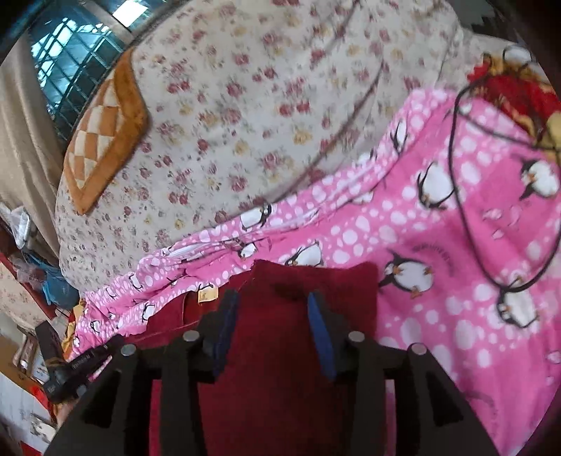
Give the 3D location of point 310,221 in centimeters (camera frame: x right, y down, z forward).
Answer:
(5.4, -2.6, 29.6)

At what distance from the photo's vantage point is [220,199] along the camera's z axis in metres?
0.337

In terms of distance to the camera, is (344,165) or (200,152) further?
(200,152)

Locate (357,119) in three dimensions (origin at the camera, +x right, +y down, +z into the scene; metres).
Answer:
(0.120, -0.168, 0.248)

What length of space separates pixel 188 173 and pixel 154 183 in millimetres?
100

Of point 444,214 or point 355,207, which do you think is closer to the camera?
point 444,214

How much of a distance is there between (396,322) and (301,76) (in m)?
0.354

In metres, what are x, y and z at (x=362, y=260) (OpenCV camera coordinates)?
(0.090, 0.020, 0.199)

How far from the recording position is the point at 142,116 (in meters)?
0.310

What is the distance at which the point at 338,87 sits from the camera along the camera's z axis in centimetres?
24.7

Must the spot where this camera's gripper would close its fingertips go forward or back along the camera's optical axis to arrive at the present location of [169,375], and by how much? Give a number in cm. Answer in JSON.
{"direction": "back", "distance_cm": 7.5}

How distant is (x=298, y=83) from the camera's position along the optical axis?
10.78 inches

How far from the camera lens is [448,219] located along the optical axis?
0.501 feet

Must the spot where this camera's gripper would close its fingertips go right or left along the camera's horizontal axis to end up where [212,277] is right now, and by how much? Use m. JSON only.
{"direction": "left", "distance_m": 0.097}

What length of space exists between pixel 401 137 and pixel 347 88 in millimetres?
108

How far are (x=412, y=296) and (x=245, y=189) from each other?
0.868ft

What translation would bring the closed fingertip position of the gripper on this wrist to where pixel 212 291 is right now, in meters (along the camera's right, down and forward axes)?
(-0.085, 0.038, 0.167)

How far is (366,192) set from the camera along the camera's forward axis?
25.2 centimetres

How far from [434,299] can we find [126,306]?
0.670 meters

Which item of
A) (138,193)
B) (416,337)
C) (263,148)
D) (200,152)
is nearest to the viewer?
(416,337)

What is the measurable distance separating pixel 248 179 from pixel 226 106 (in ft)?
0.458

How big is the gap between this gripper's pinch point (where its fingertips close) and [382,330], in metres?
0.087

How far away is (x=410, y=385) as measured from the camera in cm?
4.9

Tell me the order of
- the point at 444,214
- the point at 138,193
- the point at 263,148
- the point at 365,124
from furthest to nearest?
1. the point at 138,193
2. the point at 263,148
3. the point at 365,124
4. the point at 444,214

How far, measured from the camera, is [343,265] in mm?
210

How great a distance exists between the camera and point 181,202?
0.367m

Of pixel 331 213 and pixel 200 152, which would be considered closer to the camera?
pixel 331 213
